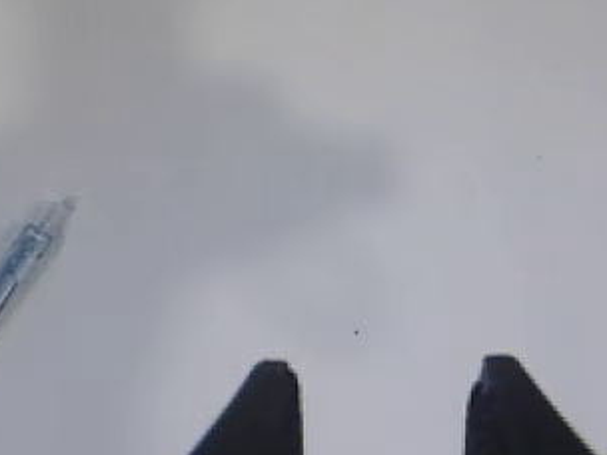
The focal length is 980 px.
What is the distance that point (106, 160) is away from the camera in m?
0.39

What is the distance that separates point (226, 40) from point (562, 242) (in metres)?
0.16

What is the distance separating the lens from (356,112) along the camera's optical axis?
15.47 inches

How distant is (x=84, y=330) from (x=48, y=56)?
10.9 centimetres

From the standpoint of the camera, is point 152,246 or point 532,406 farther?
point 152,246

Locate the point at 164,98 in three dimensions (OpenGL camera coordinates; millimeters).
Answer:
(-55, 51, -393)

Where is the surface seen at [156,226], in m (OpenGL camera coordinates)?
(-0.056, 0.001, -0.384)

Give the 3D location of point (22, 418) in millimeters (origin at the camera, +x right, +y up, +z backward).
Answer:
(-101, -69, -372)

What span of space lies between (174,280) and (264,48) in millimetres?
100

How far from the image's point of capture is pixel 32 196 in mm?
386

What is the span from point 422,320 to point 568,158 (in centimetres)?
9.0

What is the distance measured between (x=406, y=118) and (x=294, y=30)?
0.191 ft

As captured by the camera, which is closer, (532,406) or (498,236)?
(532,406)

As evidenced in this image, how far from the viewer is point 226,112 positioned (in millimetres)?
392

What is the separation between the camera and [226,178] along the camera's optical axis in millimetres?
388

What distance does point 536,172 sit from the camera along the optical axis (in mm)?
390

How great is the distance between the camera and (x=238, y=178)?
38.8 centimetres

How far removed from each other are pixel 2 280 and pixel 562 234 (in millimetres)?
213

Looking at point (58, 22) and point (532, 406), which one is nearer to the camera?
point (532, 406)

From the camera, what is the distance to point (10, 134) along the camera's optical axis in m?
0.39

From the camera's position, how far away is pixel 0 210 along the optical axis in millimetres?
385
